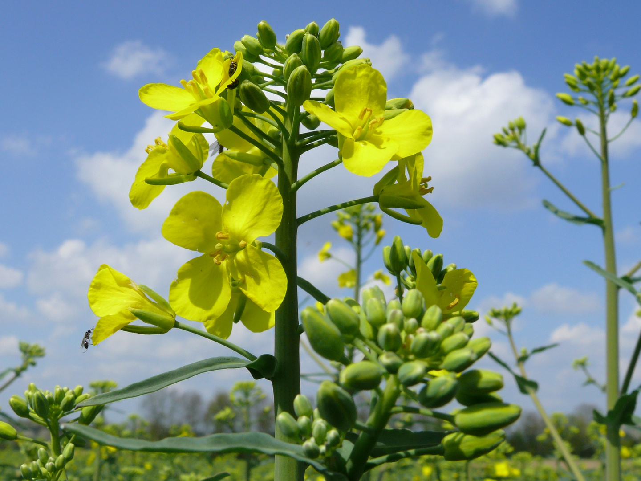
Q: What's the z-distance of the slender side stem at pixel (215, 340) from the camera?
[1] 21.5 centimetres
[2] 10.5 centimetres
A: 2
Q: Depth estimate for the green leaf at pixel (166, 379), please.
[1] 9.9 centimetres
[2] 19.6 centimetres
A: 1
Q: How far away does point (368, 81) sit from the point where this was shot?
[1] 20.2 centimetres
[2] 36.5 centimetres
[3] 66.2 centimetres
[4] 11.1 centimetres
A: 4
